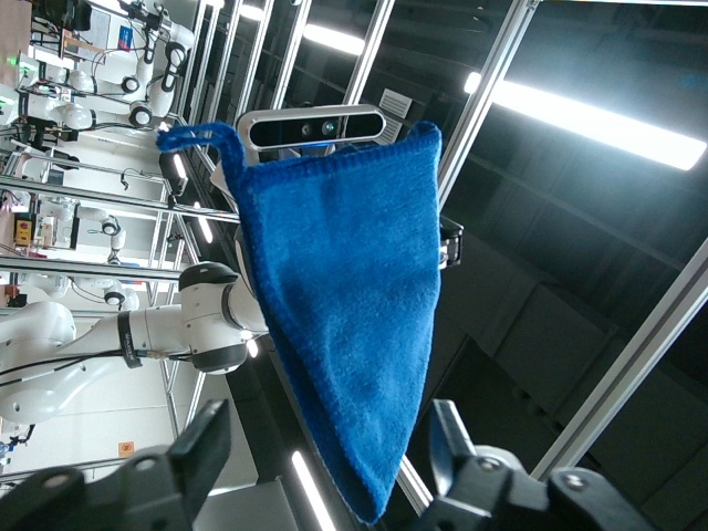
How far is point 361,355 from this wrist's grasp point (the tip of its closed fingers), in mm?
43

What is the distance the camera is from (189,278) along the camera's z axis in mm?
881

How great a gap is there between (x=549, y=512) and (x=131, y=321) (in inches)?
35.16

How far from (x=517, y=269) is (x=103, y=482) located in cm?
266.7

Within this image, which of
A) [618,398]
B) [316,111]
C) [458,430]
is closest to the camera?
[458,430]

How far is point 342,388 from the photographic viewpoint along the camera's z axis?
19.0 cm

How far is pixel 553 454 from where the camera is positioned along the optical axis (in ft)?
2.54

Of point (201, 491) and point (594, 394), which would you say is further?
point (594, 394)

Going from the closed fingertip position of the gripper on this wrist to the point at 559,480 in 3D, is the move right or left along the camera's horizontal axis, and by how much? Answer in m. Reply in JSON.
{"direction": "right", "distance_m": 0.059}

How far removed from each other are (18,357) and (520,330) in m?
2.37

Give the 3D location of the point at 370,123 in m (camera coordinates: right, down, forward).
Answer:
(0.010, -0.119, 0.346)

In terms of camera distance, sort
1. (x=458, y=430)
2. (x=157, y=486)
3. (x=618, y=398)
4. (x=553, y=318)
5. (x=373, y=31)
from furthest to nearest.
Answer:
(x=553, y=318) > (x=373, y=31) > (x=618, y=398) > (x=458, y=430) > (x=157, y=486)

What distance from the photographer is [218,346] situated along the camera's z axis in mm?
824

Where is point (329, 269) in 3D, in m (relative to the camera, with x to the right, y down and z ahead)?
(-0.012, 0.000, 0.186)

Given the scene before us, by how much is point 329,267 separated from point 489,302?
2701mm

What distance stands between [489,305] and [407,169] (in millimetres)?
2681

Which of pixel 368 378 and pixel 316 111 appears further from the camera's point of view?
pixel 316 111

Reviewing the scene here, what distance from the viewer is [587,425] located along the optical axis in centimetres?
73.1

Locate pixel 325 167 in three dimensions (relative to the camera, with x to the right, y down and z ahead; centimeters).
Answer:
(-1.3, -4.2, 17.5)

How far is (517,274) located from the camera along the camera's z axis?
8.428 feet

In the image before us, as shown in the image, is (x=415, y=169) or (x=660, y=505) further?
(x=660, y=505)

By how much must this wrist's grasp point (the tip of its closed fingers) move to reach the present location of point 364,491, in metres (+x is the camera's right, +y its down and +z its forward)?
(0.014, 0.038, 0.029)

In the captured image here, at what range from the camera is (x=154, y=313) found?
0.87 meters

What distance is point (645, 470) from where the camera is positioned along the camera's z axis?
6.424 ft

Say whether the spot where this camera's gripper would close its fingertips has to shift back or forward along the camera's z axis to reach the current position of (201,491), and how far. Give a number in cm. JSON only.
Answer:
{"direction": "back", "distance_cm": 3.2}

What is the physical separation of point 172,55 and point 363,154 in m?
2.70

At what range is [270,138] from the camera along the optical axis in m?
0.33
